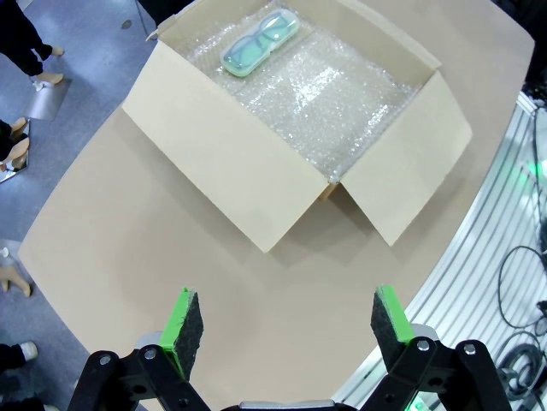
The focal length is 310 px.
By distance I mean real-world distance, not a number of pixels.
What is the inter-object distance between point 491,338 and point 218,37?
85.8 cm

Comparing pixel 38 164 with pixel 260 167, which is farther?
pixel 38 164

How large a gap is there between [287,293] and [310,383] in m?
0.15

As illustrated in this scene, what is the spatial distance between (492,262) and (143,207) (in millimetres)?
724

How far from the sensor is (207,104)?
1.300 ft

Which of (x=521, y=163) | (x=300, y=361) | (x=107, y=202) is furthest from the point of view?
(x=521, y=163)

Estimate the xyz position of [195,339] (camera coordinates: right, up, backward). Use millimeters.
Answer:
(-35, -58, -129)

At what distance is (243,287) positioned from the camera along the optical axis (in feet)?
1.46

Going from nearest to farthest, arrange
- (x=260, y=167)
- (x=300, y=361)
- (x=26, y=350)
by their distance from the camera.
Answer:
(x=260, y=167) → (x=300, y=361) → (x=26, y=350)

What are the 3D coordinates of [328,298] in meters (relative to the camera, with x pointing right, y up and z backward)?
(0.082, -0.130, -0.439)

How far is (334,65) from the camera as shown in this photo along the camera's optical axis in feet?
1.63

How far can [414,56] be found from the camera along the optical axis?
40.7 cm

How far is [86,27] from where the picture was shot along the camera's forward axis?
65.42 inches

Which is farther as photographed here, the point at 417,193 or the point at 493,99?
the point at 493,99

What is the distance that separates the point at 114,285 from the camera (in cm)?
44.8

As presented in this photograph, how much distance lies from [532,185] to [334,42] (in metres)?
0.62

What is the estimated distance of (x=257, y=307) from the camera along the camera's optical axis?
440 millimetres

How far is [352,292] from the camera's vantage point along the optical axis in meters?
0.44

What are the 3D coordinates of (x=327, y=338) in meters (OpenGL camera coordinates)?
(0.081, -0.190, -0.429)

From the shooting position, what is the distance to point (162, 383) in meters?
0.09

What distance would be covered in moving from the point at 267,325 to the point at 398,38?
483 millimetres

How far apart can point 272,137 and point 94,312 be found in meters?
0.40
